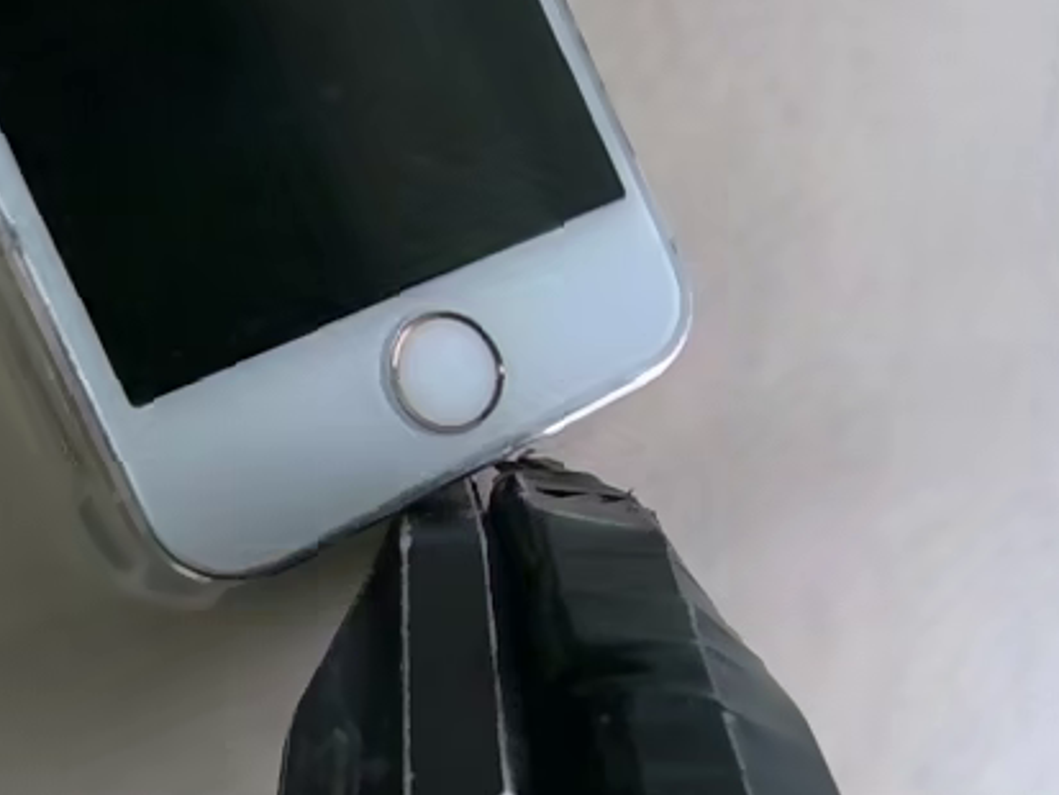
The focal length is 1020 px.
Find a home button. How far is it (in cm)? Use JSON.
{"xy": [447, 365], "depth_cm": 9.3}
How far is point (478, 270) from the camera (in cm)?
9.5
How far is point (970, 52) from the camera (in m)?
0.143
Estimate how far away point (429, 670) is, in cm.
6.4
